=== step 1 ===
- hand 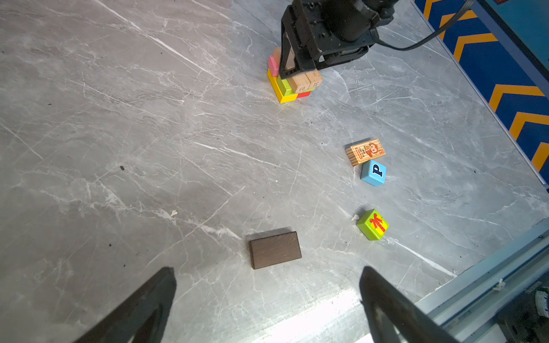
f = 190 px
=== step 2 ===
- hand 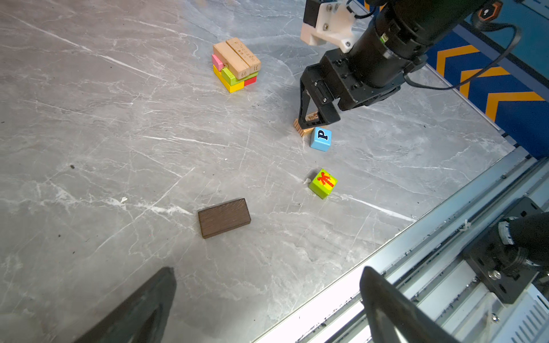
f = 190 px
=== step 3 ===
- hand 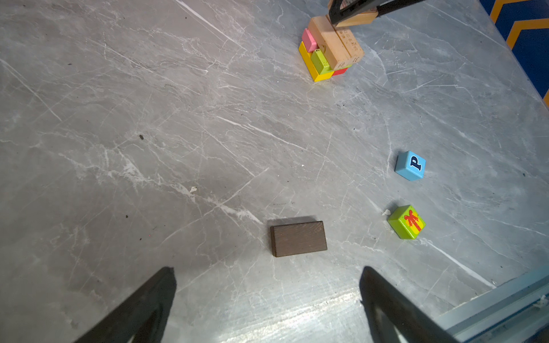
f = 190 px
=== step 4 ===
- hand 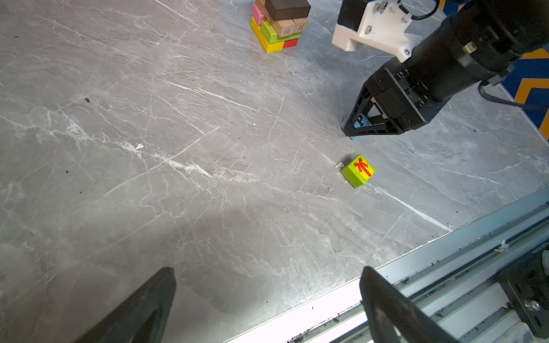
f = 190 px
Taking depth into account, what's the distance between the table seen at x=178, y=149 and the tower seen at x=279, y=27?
Approximately 21.3 cm.
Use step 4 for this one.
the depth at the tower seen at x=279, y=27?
Approximately 27.6 cm.
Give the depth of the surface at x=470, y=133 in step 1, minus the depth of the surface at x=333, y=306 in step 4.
21.1 cm.
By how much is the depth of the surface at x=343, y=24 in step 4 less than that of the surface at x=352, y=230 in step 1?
6.1 cm.
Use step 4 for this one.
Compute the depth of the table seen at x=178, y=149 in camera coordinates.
Approximately 22.6 cm.
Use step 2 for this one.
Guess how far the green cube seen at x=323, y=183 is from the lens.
Approximately 27.5 cm.
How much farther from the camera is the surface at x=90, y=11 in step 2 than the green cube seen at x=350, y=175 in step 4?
14.9 cm.
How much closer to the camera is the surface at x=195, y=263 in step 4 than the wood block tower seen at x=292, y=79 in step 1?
10.4 cm.
